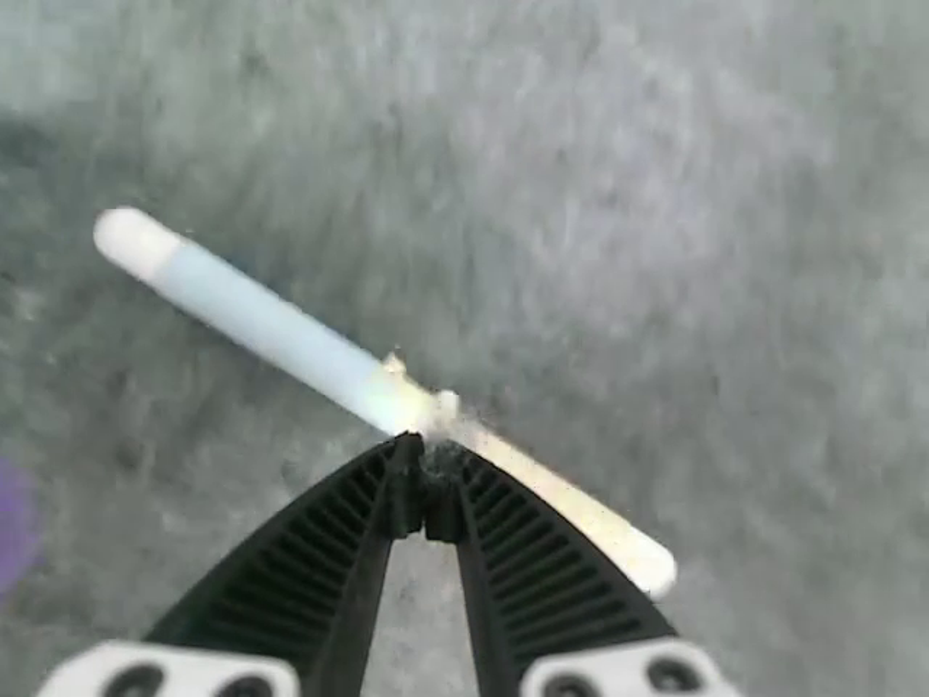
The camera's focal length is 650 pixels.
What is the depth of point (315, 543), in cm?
9.8
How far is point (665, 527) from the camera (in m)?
0.153
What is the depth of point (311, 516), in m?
0.102
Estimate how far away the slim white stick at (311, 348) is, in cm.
14.0
